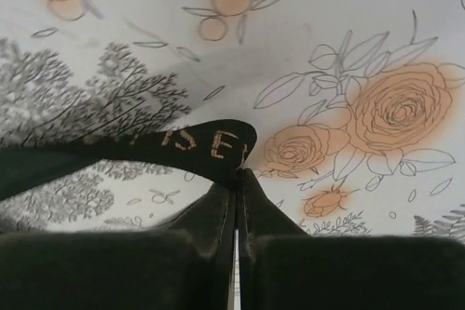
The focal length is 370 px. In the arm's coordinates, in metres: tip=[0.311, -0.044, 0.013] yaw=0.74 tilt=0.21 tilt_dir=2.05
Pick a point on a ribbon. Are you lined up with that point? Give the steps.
Ribbon: at (176, 141)
Where the gripper would land: (237, 169)
Gap right in the image ≈ -0.023 m
Gap up in the image ≈ 0.018 m
Image right, in the arm's axes = (cos(yaw), sin(yaw)) = (cos(0.74), sin(0.74)) = (0.738, 0.674)
Image up, in the arm's axes = (-sin(yaw), cos(yaw)) = (-0.674, 0.738)
Move = gap right · image right + gap up · image up = -0.023 · (0.738, 0.674) + 0.018 · (-0.674, 0.738) = (-0.029, -0.002) m
Target = tip + move = (0.311, -0.044) + (-0.029, -0.002) = (0.282, -0.046) m
Distance to move = √((-0.029)² + (-0.002)²) = 0.029 m
Lined up (within 0.02 m)? 0.029 ≥ 0.02, so no
